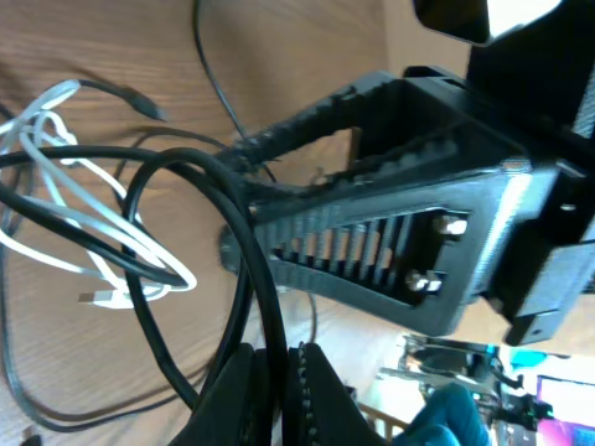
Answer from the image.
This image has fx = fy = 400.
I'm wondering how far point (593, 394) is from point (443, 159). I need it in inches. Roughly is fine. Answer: Approximately 119 inches
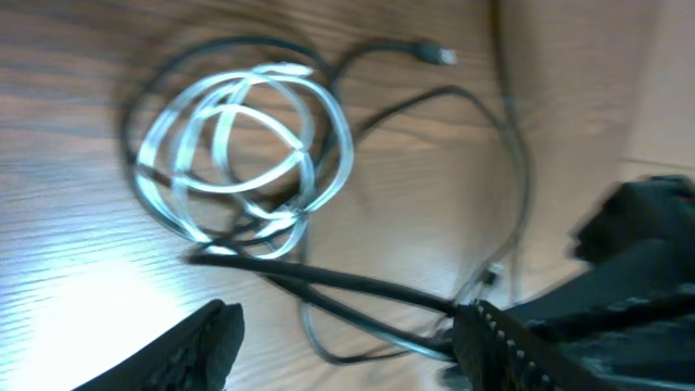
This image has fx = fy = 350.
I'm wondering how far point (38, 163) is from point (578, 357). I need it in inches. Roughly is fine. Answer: Approximately 9 inches
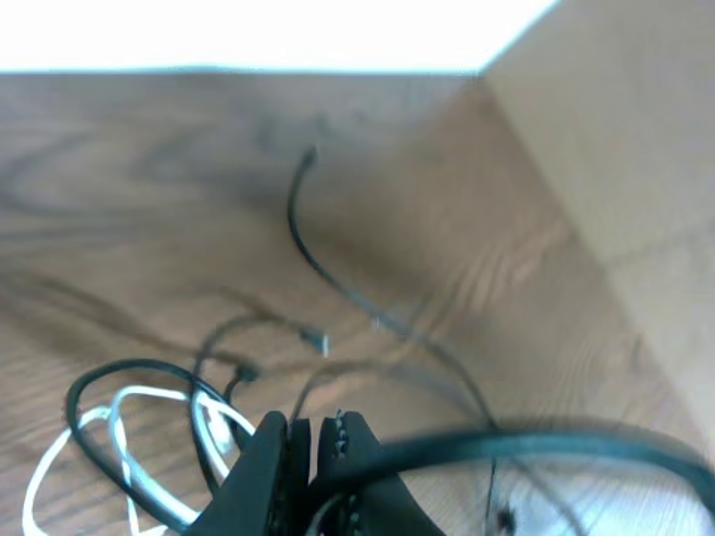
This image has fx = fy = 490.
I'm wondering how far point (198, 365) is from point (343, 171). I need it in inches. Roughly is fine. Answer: Approximately 11 inches
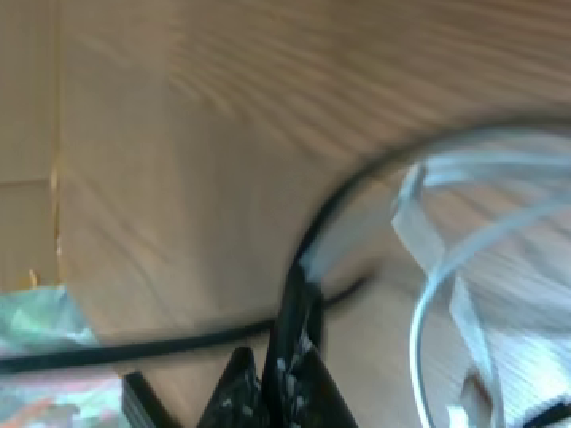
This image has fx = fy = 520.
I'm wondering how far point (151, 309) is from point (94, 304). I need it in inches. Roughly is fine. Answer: Approximately 9 inches
